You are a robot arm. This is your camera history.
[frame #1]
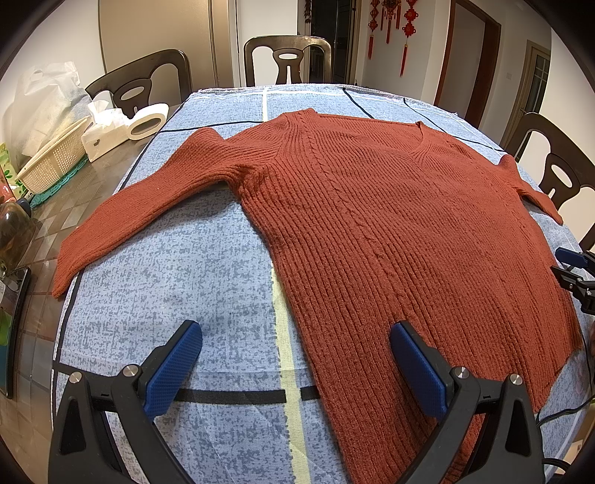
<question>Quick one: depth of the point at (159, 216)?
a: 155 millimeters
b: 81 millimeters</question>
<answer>a: 155 millimeters</answer>
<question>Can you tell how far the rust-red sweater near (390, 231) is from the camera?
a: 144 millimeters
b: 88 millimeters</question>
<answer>a: 144 millimeters</answer>
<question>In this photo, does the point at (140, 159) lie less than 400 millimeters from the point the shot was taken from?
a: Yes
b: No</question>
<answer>a: Yes</answer>
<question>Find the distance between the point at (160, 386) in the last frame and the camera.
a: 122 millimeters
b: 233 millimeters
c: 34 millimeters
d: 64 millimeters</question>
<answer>d: 64 millimeters</answer>
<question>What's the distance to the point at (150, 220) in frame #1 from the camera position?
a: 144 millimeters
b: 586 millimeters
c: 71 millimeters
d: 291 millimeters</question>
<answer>a: 144 millimeters</answer>
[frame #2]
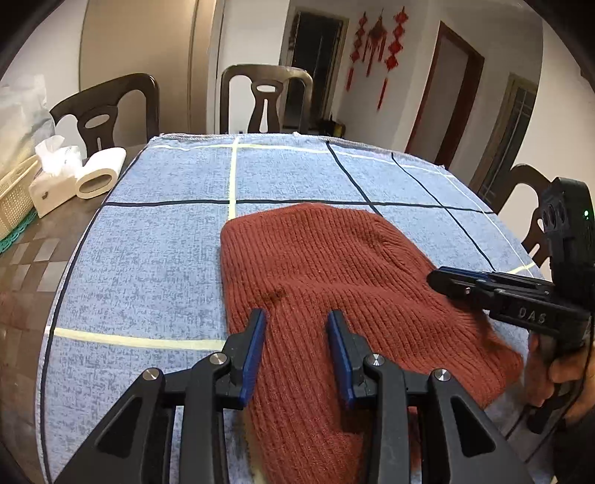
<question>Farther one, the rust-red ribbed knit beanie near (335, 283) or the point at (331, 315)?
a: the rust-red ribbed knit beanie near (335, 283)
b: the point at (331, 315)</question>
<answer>a: the rust-red ribbed knit beanie near (335, 283)</answer>
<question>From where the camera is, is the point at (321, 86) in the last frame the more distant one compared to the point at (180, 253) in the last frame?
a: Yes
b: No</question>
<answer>a: Yes</answer>
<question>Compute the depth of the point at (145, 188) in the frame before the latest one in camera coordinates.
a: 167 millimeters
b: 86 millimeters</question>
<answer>a: 167 millimeters</answer>
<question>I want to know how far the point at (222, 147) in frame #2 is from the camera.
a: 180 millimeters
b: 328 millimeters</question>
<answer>b: 328 millimeters</answer>
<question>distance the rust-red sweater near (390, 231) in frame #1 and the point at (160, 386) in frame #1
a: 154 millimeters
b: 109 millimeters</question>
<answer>a: 154 millimeters</answer>
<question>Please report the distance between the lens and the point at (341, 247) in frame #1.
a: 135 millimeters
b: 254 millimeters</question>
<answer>a: 135 millimeters</answer>
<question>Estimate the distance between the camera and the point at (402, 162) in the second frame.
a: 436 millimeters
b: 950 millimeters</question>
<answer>a: 436 millimeters</answer>
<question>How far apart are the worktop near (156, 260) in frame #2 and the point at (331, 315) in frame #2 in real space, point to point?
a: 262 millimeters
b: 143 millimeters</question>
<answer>b: 143 millimeters</answer>
